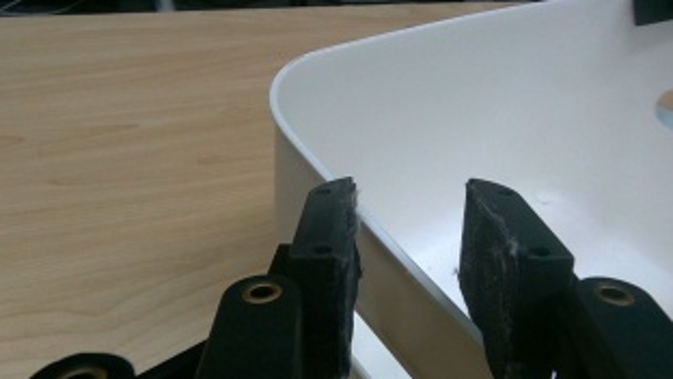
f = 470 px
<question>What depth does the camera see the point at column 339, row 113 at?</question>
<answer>about 197 mm</answer>
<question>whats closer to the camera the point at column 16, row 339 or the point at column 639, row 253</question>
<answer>the point at column 16, row 339</answer>
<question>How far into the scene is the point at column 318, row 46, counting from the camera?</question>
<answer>about 488 mm</answer>
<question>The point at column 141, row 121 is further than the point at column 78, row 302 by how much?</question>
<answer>about 117 mm</answer>
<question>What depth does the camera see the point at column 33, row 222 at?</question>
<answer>about 282 mm</answer>
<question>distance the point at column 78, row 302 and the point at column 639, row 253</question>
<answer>about 320 mm</answer>
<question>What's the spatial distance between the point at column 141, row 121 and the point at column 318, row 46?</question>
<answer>about 203 mm</answer>
